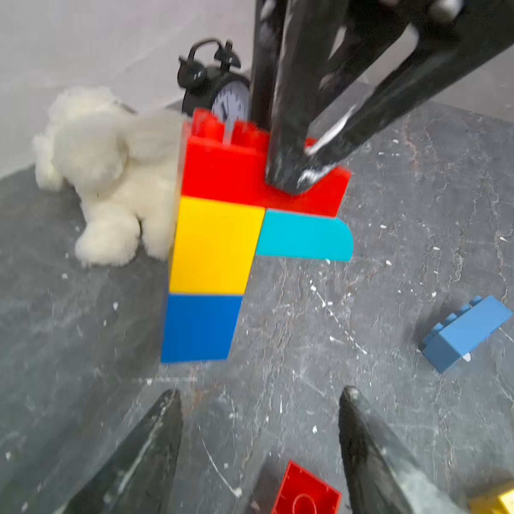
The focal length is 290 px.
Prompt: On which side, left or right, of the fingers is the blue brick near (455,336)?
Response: right

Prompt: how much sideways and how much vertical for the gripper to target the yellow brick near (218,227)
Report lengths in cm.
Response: left by 1.5; up by 4.7

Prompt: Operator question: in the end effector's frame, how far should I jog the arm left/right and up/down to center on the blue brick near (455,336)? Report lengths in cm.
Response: right by 14.2; down by 6.1

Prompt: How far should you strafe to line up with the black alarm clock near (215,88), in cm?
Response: left by 5.2

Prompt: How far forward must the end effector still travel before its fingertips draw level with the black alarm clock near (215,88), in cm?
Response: 32.3

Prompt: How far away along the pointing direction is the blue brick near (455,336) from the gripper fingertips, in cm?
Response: 9.5

